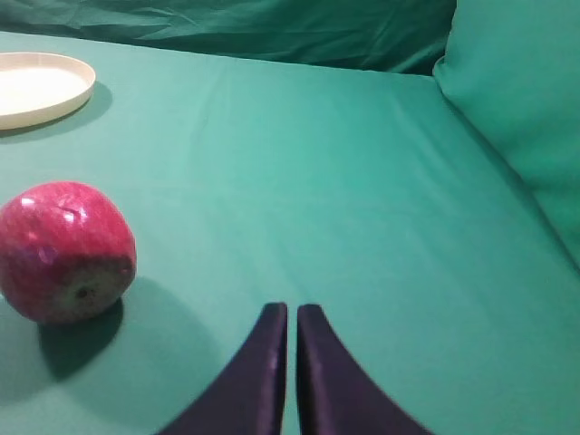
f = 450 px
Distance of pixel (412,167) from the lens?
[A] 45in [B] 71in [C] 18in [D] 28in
[C]
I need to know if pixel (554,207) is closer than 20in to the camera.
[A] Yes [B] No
[A]
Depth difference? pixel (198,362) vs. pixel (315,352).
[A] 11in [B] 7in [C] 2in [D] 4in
[B]
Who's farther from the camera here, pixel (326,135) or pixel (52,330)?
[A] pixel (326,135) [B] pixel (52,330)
[A]
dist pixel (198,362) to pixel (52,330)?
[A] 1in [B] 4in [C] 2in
[B]
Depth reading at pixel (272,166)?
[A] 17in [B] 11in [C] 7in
[A]
